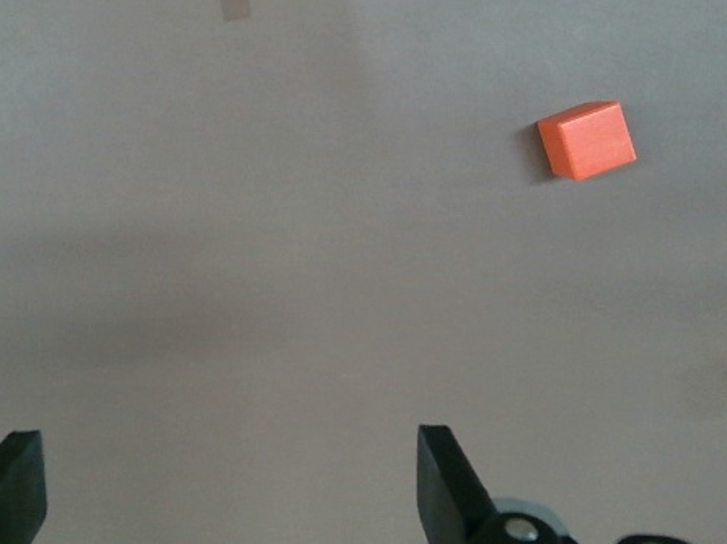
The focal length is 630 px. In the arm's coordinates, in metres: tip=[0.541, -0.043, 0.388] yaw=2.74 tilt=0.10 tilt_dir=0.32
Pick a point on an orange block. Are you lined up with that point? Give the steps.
Orange block: pixel (586, 137)
Where the gripper would land: (294, 203)
Offset right in the image ~ 0.227 m
Offset up in the image ~ 0.056 m
Image right, in the arm's axes = (cos(yaw), sin(yaw)) = (cos(2.74), sin(2.74)) = (-0.920, 0.391)
Image up, in the arm's axes = (-sin(yaw), cos(yaw)) = (-0.391, -0.920)
Move = offset right * image right + offset up * image up = 0.227 * (-0.920, 0.391) + 0.056 * (-0.391, -0.920) = (-0.231, 0.037) m
New position = tip + move = (0.541, -0.043) + (-0.231, 0.037) = (0.310, -0.006) m
Length of the move = sqrt((-0.231)**2 + 0.037**2) = 0.234 m
Lined up (within 0.02 m)? 0.234 >= 0.02, so no
